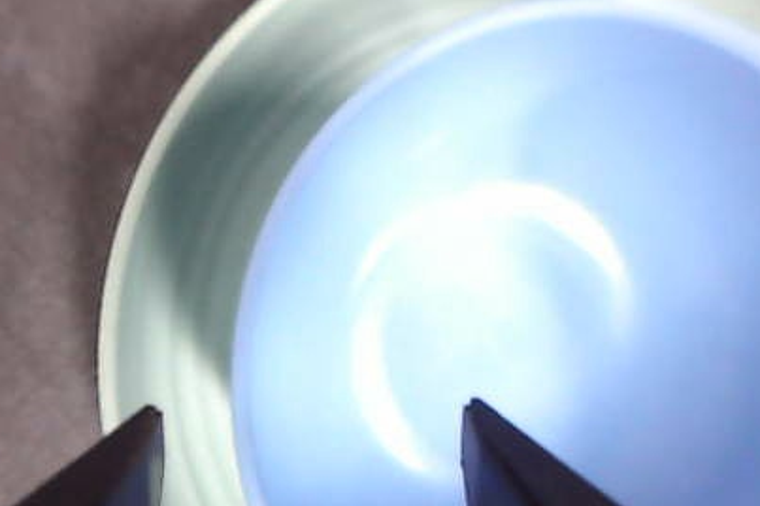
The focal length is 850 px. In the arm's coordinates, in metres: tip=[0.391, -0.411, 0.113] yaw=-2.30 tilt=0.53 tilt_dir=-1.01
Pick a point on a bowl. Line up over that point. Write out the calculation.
Bowl: at (596, 216)
Where the gripper would land: (285, 406)
Offset right in the picture ≈ 0.078 m
Offset up in the picture ≈ 0.042 m
Picture right, in the arm's axes = (cos(yaw), sin(yaw)) = (cos(-2.30), sin(-2.30)) = (-0.666, -0.746)
Picture up, in the arm's axes = (-sin(yaw), cos(yaw)) = (0.746, -0.666)
Move = offset right × picture right + offset up × picture up = 0.078 × (-0.666, -0.746) + 0.042 × (0.746, -0.666) = (-0.021, -0.086) m
Target = tip + move = (0.391, -0.411) + (-0.021, -0.086) = (0.370, -0.497) m
Length of the move = √((-0.021)² + (-0.086)²) = 0.089 m
Already lined up (within 0.02 m)? 0.089 ≥ 0.02, so no
